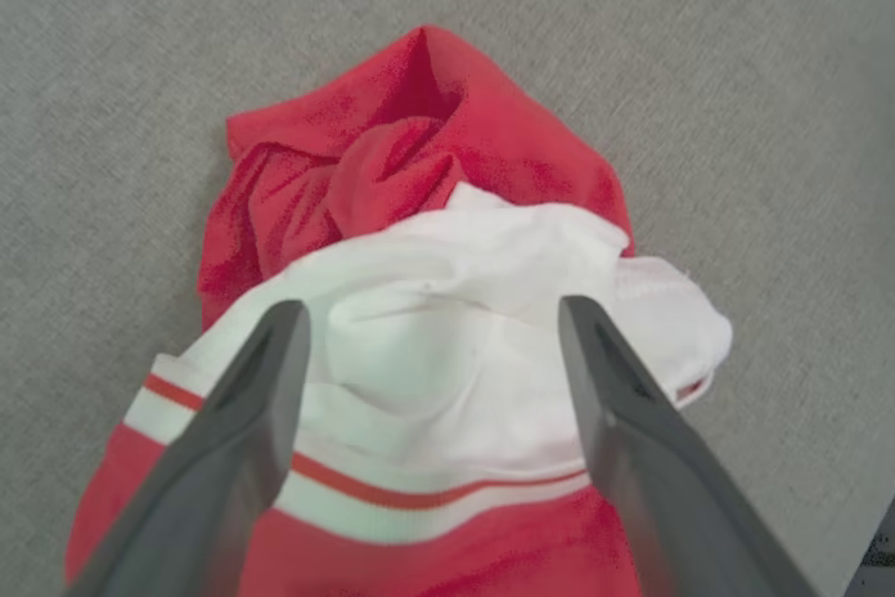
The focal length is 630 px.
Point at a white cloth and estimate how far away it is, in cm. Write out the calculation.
Location: (433, 404)
Edge pixels: (370, 236), (526, 484)
Size in the image = √((526 - 370)² + (484 - 236)²) = 293 px
True size ≈ 6.0 cm
Depth = focal length × true size / size in the image = 630 × 6.0 / 293 = 12.9 cm
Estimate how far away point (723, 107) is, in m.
0.247
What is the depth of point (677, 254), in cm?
23.3
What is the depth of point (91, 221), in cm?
19.8
